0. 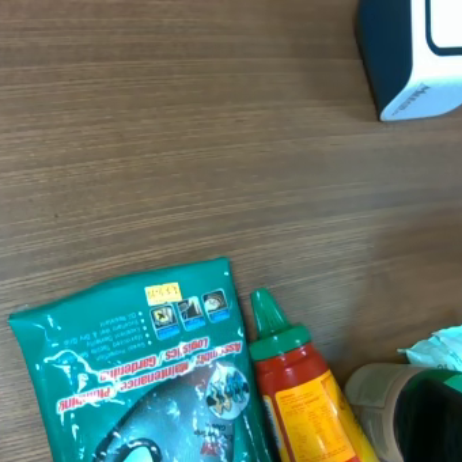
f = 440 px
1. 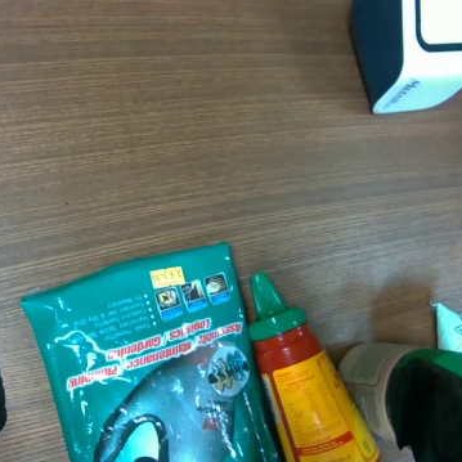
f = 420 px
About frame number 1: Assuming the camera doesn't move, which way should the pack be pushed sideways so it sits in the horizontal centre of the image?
Right
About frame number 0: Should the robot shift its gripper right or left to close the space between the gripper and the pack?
Left
